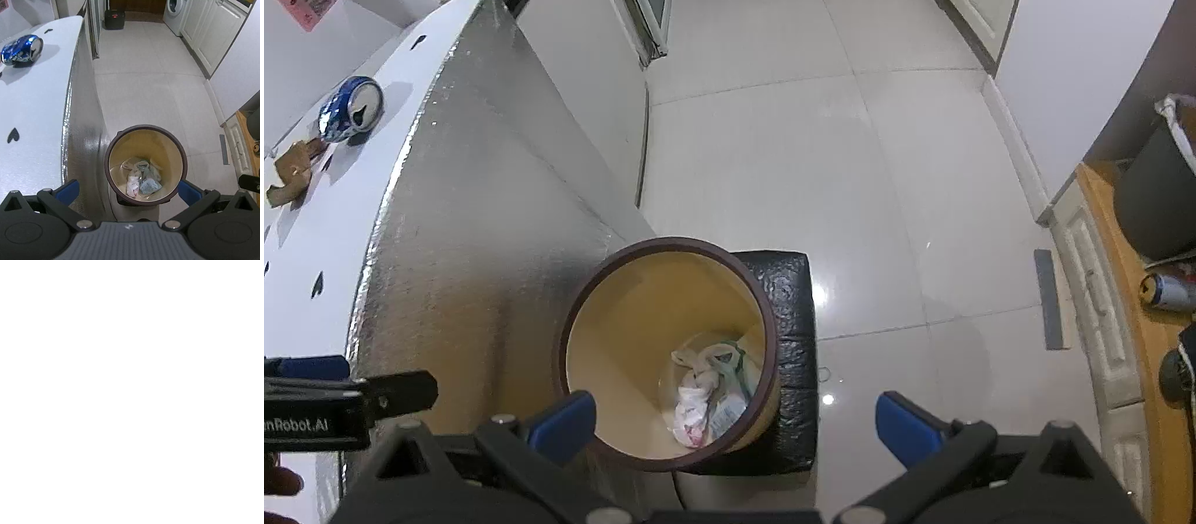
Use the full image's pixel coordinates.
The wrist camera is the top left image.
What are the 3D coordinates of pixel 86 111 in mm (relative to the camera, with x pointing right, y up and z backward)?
(-101, 44, -337)

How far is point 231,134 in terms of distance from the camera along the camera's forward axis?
3.216 feet

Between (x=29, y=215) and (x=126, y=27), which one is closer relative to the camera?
(x=29, y=215)

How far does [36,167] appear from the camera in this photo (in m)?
0.163

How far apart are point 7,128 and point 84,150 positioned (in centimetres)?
15.6

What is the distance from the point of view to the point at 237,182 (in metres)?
0.899

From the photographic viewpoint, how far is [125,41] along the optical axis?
1505mm

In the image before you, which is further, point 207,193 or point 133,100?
point 133,100

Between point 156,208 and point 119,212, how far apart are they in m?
0.233

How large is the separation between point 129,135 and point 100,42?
4.846ft

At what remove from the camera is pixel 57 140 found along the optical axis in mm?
181

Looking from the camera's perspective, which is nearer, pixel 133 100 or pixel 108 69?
pixel 133 100

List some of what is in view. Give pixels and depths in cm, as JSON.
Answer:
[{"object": "table", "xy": [29, 124], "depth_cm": 18.9}]

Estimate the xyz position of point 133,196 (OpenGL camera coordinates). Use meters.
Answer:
(0.014, -0.274, -0.577)

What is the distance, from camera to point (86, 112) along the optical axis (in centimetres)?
32.3

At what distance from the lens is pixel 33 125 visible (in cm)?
18.8

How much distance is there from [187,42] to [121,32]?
0.821 metres

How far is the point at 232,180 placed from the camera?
0.906m
